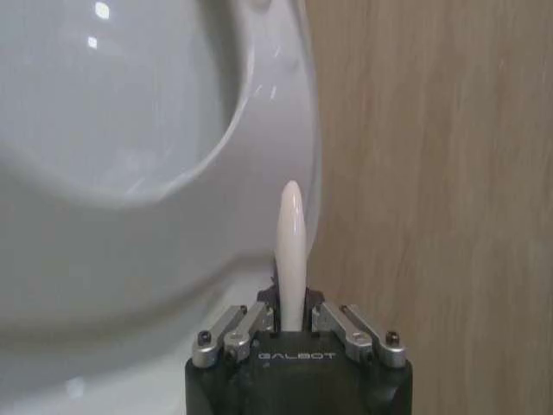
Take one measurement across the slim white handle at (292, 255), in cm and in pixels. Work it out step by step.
Actual span ≈ 1.8 cm
Edge pixels: (276, 256), (305, 255)
Span in the image = √((305 - 276)² + (256 - 255)²) = 29 px
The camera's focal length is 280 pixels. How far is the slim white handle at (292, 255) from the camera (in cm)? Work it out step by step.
Depth = focal length · actual span / span in the image = 280 · 1.8 / 29 = 17.4 cm
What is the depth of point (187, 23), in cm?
28.4
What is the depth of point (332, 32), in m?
0.61
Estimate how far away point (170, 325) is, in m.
0.23
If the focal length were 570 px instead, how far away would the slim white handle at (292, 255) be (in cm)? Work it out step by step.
Depth = focal length · actual span / span in the image = 570 · 1.8 / 29 = 35.4 cm
